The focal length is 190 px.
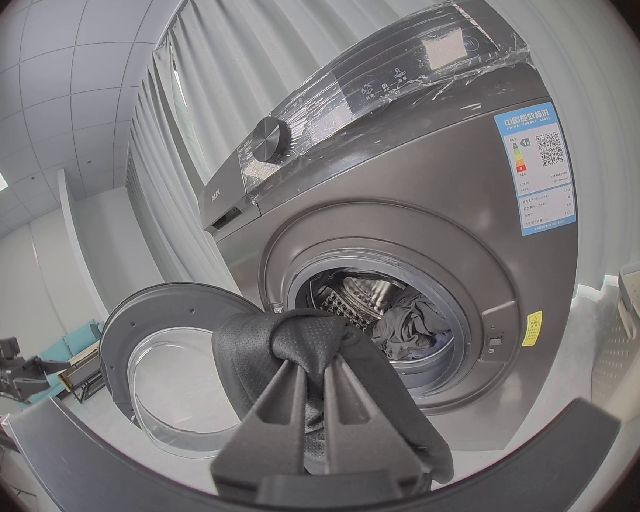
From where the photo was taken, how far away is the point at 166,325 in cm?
29.1

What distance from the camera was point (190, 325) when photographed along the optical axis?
313 mm

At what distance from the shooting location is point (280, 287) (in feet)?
1.211

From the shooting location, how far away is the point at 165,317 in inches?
11.47

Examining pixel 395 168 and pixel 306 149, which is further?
pixel 306 149

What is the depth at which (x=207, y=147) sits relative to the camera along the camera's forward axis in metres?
1.050

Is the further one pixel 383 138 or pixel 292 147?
pixel 292 147

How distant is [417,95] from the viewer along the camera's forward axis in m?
0.123

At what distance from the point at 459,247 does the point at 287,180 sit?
0.710ft

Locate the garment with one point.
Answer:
[272,338]

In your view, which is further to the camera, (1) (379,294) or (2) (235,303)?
(1) (379,294)

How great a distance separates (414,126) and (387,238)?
122mm

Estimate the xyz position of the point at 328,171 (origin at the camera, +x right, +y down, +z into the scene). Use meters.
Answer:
(0.010, -0.095, 0.203)

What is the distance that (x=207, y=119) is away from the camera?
95.3 cm

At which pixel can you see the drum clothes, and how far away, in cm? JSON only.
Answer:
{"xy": [405, 329], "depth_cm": 39.3}

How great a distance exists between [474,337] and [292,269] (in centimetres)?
28.8

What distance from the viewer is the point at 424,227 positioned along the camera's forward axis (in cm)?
18.5

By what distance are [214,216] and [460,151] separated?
406mm

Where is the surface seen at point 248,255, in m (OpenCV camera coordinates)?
(-0.141, 0.000, 0.363)
